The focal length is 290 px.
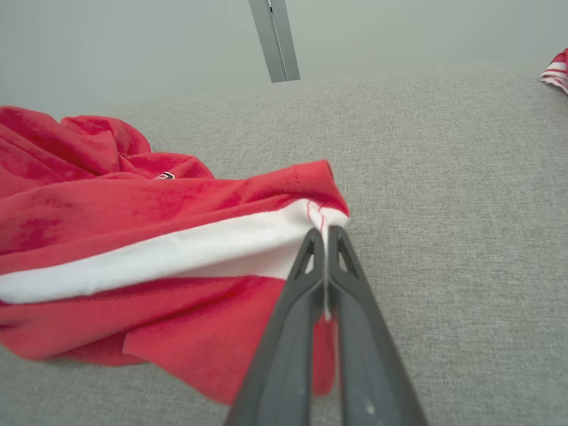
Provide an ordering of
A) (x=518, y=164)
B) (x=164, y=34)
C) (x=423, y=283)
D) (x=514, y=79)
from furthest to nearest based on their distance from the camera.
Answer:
(x=164, y=34) > (x=514, y=79) > (x=518, y=164) > (x=423, y=283)

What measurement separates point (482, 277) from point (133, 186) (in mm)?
191

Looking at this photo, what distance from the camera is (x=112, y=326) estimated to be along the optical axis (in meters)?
0.147

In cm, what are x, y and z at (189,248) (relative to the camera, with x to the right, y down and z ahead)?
(-4.0, 1.5, 12.9)

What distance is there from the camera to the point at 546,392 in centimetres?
10.6

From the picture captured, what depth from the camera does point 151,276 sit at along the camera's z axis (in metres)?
0.135

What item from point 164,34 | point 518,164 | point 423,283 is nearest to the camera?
point 423,283

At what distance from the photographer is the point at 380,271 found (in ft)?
0.517

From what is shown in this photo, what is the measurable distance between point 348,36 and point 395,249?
0.581 meters

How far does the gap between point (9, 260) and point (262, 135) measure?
0.645 ft

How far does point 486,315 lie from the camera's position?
13.0 centimetres

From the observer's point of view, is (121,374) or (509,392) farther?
(121,374)

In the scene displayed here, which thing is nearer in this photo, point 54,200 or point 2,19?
point 54,200

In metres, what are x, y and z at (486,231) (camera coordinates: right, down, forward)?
(0.116, 0.011, 0.156)

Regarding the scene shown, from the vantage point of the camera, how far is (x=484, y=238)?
0.503 feet

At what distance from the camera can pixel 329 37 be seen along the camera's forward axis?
60.4 centimetres

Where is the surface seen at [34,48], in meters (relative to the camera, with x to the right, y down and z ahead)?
(-0.654, -0.433, 0.801)

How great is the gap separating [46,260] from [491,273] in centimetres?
22.5

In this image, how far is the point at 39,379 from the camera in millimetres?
175

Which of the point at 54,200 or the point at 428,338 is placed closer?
the point at 428,338

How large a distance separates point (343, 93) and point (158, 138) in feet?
0.671

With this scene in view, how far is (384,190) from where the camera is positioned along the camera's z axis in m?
0.195

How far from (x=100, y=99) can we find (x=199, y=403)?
962 mm
